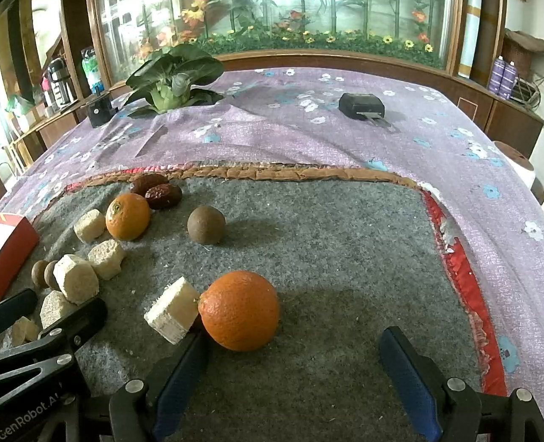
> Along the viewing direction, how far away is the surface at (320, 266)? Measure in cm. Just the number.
13.9
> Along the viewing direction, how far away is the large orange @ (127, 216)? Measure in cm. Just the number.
15.4
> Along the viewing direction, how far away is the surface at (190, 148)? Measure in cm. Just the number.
24.4
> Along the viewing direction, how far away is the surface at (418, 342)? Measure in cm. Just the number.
10.0
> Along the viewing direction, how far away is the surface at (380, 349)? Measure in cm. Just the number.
9.9
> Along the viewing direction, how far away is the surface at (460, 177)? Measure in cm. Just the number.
20.6
